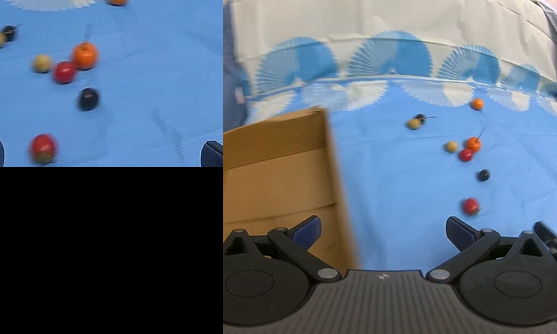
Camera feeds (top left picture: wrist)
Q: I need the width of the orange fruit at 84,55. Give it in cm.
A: Around 3.8 cm
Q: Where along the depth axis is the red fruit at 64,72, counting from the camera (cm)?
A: Around 41.2 cm
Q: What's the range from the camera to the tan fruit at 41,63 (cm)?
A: Around 42.9 cm
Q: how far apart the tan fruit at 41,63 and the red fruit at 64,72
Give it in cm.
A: Around 4.1 cm
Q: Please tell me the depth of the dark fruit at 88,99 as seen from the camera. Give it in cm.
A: Around 37.2 cm
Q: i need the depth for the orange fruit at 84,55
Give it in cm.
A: Around 43.0 cm
